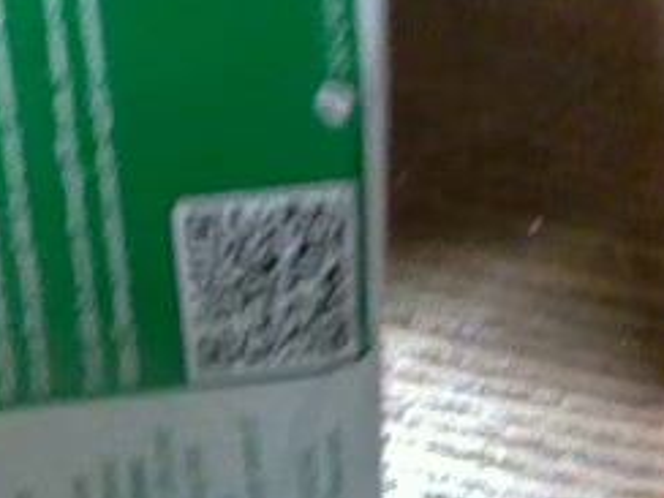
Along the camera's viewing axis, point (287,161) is 6.3 cm out.
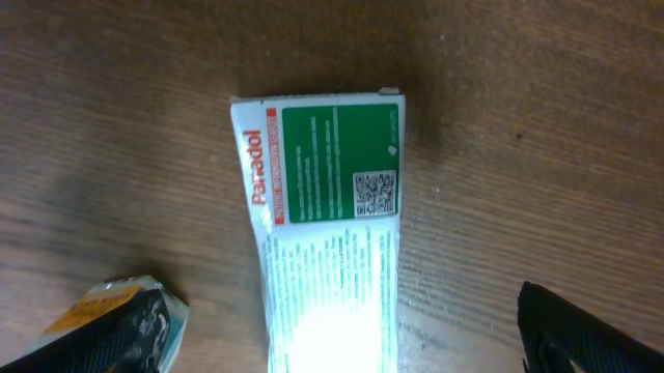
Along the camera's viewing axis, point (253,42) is 11.7 cm out.
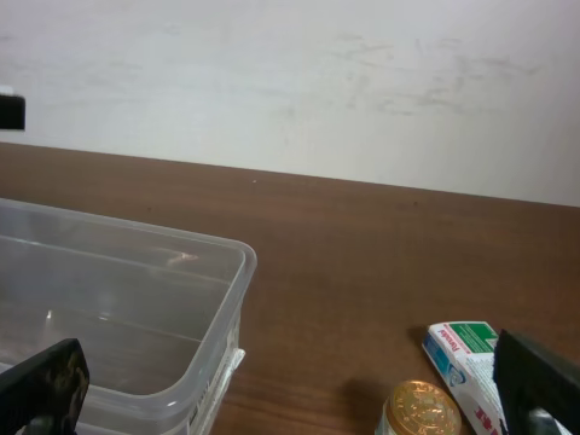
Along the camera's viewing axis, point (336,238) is 47.7 cm out.
